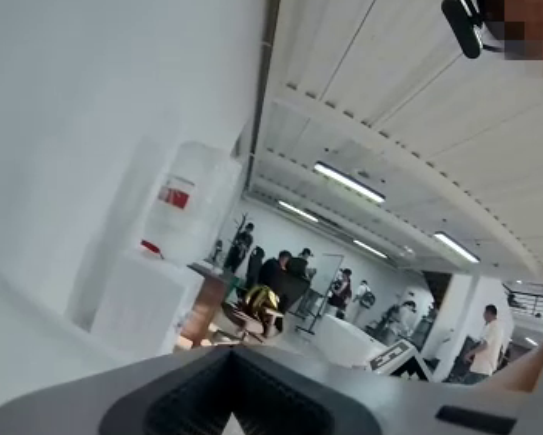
Operator: Tell me whether pixel [270, 130] is closer to the camera than pixel [406, 93].
Robot: No.
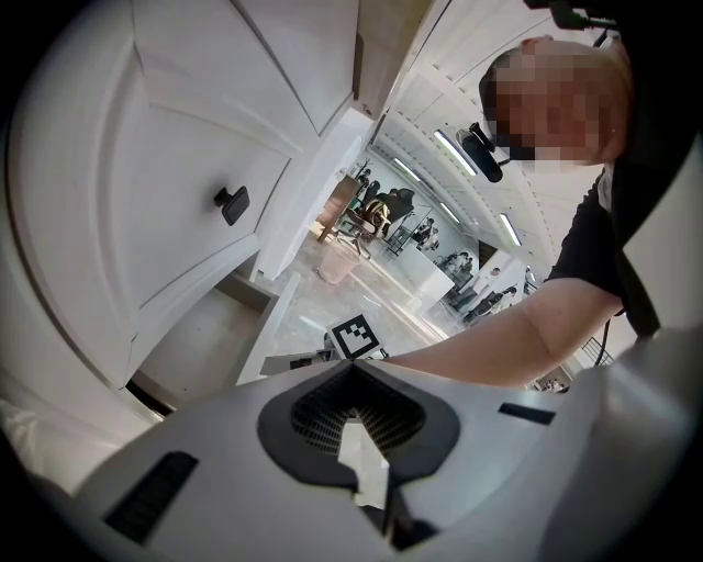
Operator: Tell me whether pixel [413, 233] is closer to the camera than pixel [266, 283].
Robot: No.
